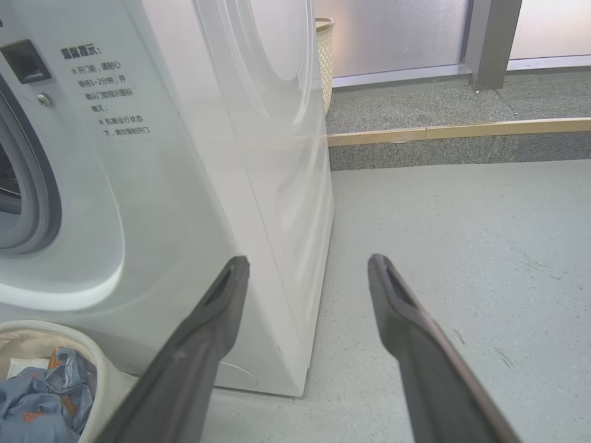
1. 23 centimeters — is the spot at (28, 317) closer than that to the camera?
No
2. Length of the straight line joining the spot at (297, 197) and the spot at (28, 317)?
35.9 centimeters or so.
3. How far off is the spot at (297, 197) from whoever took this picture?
Roughly 36.7 centimeters.
